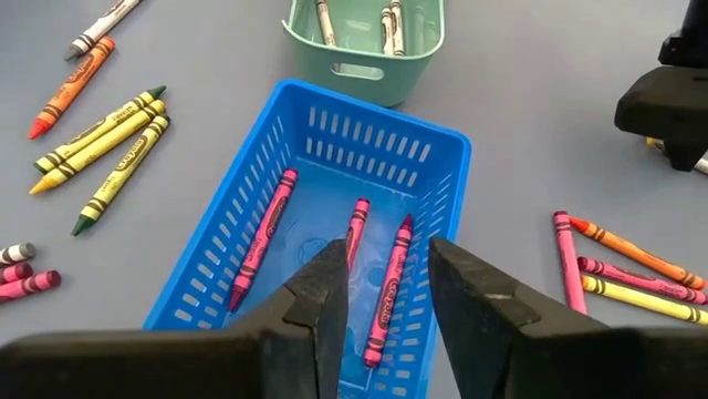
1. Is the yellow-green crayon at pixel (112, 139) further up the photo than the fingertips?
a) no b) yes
b
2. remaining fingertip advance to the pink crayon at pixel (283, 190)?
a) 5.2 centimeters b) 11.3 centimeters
b
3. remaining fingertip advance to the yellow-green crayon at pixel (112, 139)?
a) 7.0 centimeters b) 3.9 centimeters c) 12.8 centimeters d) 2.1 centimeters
c
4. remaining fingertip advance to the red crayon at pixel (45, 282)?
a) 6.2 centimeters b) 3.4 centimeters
a
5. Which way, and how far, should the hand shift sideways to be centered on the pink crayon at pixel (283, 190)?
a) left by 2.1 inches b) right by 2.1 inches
a
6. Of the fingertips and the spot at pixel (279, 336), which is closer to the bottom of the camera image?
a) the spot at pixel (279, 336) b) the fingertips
a
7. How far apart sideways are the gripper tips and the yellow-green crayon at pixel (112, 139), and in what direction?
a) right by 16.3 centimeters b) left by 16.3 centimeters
b
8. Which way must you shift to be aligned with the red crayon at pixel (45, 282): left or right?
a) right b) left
b
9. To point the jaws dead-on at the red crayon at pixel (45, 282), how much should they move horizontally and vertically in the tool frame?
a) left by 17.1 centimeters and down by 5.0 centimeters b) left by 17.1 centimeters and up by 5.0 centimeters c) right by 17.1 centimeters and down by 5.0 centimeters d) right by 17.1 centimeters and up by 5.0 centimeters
a
